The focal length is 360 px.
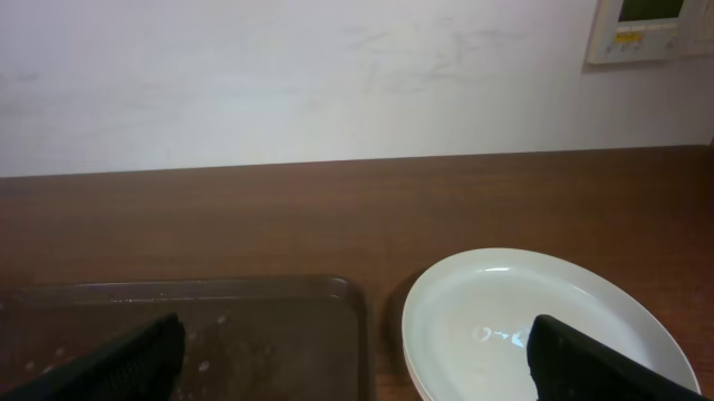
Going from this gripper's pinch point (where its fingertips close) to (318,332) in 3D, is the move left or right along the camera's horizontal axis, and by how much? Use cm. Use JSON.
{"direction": "left", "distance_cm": 3.0}

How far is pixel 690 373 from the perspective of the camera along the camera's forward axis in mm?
229

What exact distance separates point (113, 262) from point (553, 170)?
2.056 ft

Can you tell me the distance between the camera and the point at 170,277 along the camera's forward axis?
39.6cm

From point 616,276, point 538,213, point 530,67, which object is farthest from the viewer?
point 530,67

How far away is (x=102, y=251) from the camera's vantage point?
1.480 feet

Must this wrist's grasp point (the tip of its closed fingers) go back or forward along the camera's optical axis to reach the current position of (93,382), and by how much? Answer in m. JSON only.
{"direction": "back", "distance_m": 0.031}

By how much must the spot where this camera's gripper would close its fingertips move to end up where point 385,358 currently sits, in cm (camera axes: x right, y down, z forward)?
(2.6, 9.3, 19.4)

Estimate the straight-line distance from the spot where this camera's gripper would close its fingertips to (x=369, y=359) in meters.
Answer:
0.210

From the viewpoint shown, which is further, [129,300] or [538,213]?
[538,213]

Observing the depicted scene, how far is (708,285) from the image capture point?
334 millimetres

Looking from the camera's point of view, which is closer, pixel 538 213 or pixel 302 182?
pixel 538 213

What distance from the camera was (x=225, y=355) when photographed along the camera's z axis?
298 millimetres

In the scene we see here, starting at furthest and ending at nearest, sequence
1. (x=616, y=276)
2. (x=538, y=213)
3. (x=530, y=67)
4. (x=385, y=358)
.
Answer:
(x=530, y=67) → (x=538, y=213) → (x=616, y=276) → (x=385, y=358)

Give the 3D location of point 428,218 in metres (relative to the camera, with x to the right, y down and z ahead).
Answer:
(0.097, 0.026, 0.468)

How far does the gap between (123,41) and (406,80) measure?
45.3 cm

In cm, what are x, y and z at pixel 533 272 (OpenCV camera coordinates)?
(16.4, 6.7, 32.9)

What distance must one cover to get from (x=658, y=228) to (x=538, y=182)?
15.7 centimetres

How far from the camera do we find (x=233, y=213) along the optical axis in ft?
1.684

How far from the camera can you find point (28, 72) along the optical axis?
0.589 m

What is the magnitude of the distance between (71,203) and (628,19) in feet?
2.917

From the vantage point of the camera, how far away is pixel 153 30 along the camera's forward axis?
0.556 meters

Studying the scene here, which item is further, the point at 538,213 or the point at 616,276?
the point at 538,213

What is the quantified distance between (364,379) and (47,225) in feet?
1.714

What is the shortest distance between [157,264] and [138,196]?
21.3 centimetres

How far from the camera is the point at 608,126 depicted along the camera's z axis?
607 millimetres

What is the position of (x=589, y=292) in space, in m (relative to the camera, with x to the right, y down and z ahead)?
(0.200, 0.079, 0.304)
